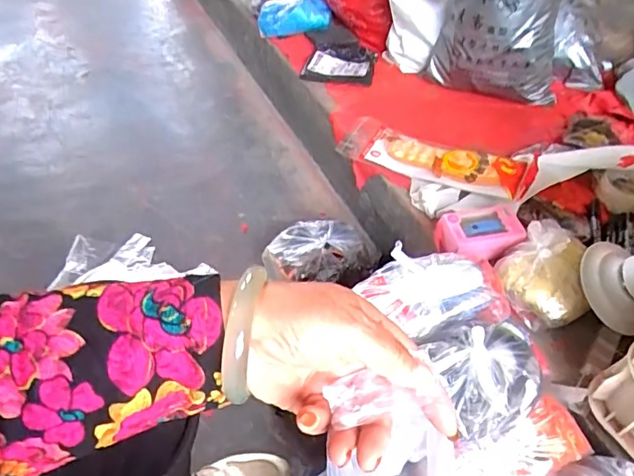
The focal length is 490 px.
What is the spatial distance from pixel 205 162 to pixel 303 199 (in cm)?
26.0

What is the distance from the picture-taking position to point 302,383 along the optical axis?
0.920ft

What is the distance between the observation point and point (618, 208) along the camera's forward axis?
2.560 feet

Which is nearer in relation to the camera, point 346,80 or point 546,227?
point 546,227

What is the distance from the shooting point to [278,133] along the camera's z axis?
1.261 meters

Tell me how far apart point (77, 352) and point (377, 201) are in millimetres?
713

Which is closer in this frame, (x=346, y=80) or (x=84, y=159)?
(x=346, y=80)

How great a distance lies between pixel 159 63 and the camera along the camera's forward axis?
1.579 metres

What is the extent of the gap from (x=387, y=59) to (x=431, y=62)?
0.097 m

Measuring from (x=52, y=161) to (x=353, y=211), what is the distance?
0.781 metres

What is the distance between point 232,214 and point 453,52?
0.558 m

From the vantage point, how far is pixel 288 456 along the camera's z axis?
2.345 ft

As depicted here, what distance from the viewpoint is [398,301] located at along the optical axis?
0.565 m

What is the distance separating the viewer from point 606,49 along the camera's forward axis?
108.0 cm

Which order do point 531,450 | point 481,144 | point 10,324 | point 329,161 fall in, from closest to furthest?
point 10,324, point 531,450, point 481,144, point 329,161

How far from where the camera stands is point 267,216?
1042 mm

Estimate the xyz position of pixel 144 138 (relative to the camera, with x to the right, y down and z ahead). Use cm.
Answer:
(-44.2, -25.4, 125.4)

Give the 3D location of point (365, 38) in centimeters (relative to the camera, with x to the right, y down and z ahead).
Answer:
(10.4, -43.0, 105.6)

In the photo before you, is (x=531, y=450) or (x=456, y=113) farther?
(x=456, y=113)

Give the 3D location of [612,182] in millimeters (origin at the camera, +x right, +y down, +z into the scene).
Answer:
(489, -93, 814)

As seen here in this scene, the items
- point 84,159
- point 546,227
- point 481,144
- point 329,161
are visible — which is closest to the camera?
point 546,227

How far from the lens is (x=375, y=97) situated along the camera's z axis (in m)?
1.018

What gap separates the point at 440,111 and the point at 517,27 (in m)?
0.201
